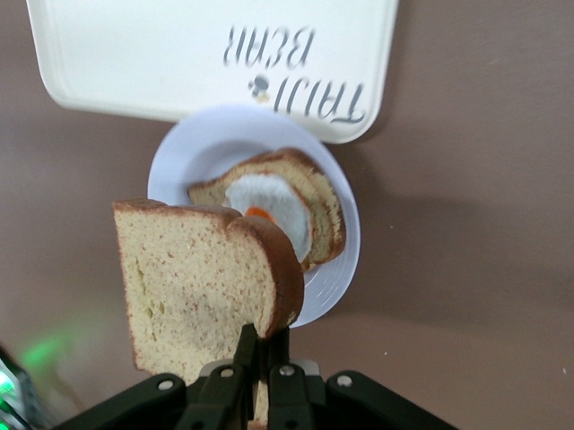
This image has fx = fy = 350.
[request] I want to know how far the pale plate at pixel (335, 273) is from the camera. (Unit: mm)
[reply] 300
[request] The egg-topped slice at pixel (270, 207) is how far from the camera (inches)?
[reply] 10.9
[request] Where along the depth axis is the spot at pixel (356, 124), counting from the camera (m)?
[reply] 0.283
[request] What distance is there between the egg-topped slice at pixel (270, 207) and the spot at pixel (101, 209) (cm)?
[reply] 27.5
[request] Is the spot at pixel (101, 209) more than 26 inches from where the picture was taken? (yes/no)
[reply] no
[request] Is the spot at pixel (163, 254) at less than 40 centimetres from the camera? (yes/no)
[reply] yes
